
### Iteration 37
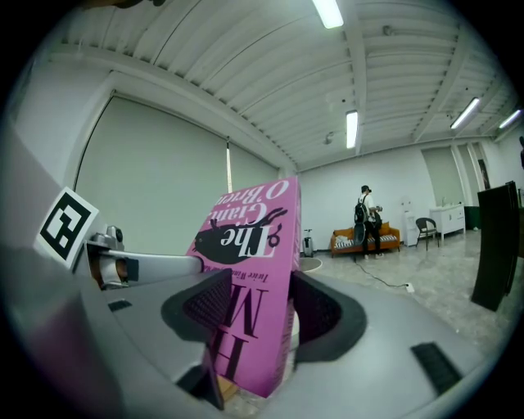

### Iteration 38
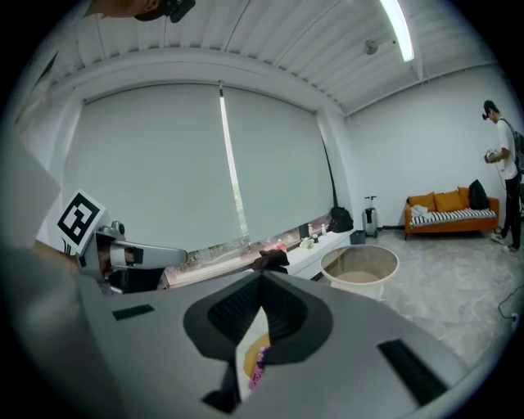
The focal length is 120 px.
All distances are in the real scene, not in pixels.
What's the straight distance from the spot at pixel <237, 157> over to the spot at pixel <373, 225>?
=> Around 261 centimeters
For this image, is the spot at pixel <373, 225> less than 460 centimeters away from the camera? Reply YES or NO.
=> YES
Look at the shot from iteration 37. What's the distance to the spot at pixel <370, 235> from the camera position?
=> Around 244 centimeters
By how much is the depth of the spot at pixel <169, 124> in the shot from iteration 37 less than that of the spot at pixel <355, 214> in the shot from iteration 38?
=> 77 centimeters
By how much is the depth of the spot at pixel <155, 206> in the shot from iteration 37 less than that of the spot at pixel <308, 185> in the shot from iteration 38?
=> 68 centimeters
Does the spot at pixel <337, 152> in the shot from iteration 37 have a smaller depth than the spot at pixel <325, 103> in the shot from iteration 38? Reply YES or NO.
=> NO
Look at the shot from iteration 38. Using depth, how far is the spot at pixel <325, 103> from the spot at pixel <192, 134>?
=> Around 240 centimeters
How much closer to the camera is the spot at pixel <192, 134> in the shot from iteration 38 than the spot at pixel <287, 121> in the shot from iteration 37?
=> 106 centimeters
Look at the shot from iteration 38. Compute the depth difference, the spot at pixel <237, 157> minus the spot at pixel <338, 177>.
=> Around -75 centimeters
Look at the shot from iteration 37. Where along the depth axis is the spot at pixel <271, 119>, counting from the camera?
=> Around 191 centimeters
